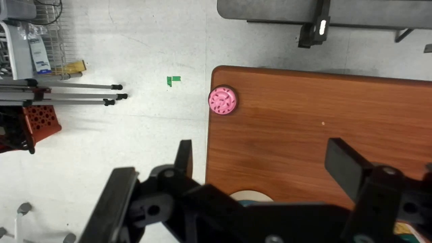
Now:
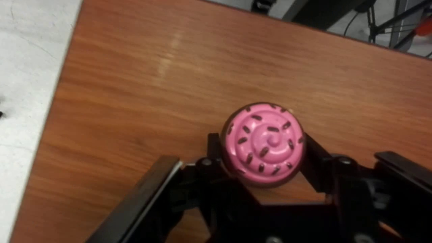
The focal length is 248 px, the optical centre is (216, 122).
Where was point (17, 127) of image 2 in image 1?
[138, 102]
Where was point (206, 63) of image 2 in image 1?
[276, 105]
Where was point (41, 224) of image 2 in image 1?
[214, 179]
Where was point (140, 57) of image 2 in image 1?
[243, 106]
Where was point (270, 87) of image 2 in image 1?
[311, 112]
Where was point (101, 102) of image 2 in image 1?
[229, 128]
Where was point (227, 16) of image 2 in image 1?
[284, 79]
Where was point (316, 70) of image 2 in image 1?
[336, 100]
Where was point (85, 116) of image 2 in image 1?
[223, 135]
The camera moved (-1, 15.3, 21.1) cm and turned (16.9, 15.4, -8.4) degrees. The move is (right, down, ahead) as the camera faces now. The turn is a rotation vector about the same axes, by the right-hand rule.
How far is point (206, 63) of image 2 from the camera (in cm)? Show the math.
Same point in image 1: (276, 105)
Lens distortion: small
With the camera's turn undone = (276, 105) rotated by (-16.9, -15.4, 8.4) degrees = (205, 183)
Disparity in y = 183 - 63 = 120 px
Pixels from centre = 183 - 122 = 61 px
Depth = (focal length · move down - pixels from centre · move ahead) / disparity = (248 · 15.3 - 61 · 21.1) / 120 = (3794.4 - 1287.1) / 120 = 2507.3 / 120 = 20.9 cm
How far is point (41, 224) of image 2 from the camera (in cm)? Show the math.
Same point in image 1: (214, 179)
Lens distortion: small
With the camera's turn undone = (214, 179) rotated by (-16.9, -15.4, 8.4) degrees = (124, 263)
Disparity in x = 124 - 41 = 83 px
Pixels from centre = 124 - 216 = -92 px
Depth = (focal length · move right - pixels from centre · move ahead) / disparity = (248 · (-1) - (-92) · 21.1) / 83 = (-248 - (-1941.2)) / 83 = 1693.2 / 83 = 20.4 cm
